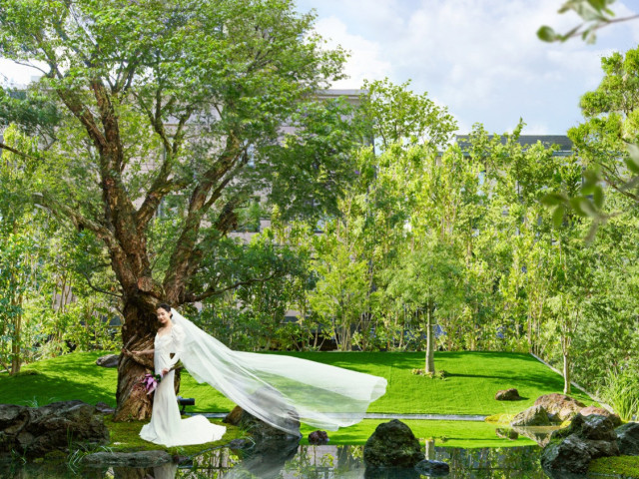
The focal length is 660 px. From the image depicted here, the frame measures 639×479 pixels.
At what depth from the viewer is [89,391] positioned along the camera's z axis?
16.1m

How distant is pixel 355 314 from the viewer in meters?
22.0

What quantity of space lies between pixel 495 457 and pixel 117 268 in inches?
278

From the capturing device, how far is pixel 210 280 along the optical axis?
14.3m

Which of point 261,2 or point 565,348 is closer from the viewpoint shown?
point 261,2

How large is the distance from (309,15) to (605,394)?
438 inches

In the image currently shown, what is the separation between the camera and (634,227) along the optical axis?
16.7 metres

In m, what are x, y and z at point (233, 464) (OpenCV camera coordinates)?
(-1.07, 2.80, 8.17)

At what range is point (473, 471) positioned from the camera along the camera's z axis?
7.70 m

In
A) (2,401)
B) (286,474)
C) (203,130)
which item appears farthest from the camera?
(2,401)

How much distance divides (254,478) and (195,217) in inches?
237

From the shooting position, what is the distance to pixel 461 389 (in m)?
17.0

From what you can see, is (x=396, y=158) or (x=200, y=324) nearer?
(x=200, y=324)

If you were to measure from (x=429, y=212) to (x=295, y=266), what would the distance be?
33.8ft

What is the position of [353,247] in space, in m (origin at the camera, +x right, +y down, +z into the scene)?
(1.19, 0.29, 22.64)

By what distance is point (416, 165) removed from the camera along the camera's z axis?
2436 centimetres

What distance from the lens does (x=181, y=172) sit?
39.5ft

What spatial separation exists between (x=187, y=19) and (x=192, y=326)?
5777 millimetres

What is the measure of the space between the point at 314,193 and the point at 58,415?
222 inches

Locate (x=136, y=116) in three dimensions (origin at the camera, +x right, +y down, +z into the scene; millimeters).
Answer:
(-3980, -2679, 14273)

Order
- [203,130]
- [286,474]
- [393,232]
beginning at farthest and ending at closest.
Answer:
[393,232] > [203,130] > [286,474]

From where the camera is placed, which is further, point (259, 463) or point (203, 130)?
point (203, 130)

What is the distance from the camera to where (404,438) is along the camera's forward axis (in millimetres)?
8633
